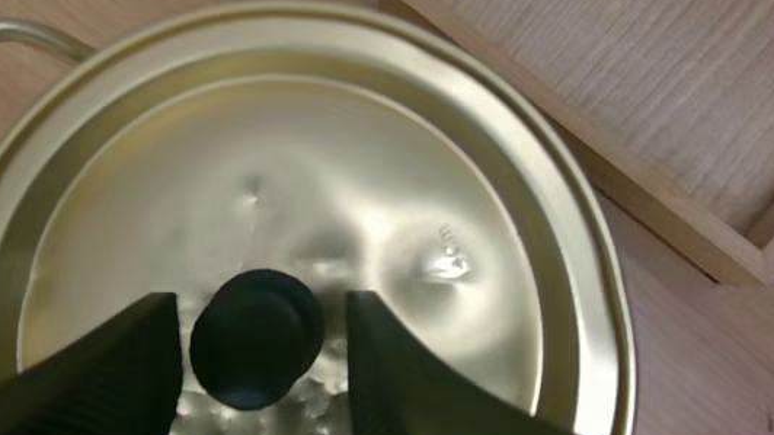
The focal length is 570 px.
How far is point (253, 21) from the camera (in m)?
0.15
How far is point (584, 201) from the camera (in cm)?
13.7
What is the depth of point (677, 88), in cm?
20.2
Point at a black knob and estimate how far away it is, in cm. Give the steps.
Pixel: (258, 339)
Endpoints: (207, 392), (303, 283)
Apparent span = sqrt((303 - 207)^2 + (392 - 283)^2) = 145 px
Actual span ≈ 3.0 cm
Distance from the camera = focal length * actual span / apparent span = 570 * 3.0 / 145 = 11.8 cm
